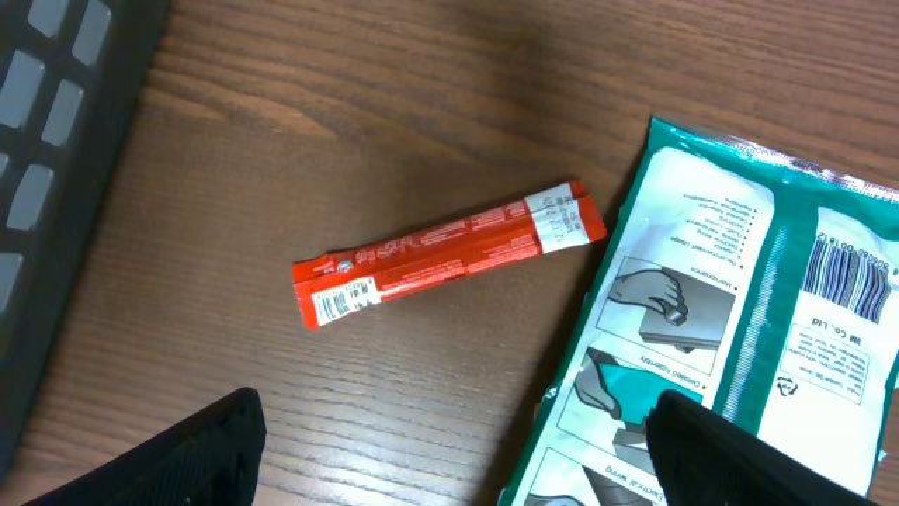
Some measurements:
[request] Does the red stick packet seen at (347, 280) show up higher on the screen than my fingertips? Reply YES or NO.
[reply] YES
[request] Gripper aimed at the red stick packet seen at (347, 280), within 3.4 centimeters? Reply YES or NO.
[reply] NO
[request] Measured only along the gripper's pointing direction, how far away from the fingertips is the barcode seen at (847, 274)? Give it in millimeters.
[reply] 108 millimeters
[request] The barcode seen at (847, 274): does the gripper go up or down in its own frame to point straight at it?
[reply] down
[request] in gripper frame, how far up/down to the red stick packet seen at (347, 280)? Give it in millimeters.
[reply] 39 millimeters down
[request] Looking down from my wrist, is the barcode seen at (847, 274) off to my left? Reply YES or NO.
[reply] NO
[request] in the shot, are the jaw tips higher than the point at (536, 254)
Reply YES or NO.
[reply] NO
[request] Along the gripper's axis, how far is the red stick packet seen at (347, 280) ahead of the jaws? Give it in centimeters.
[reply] 12.5 centimeters
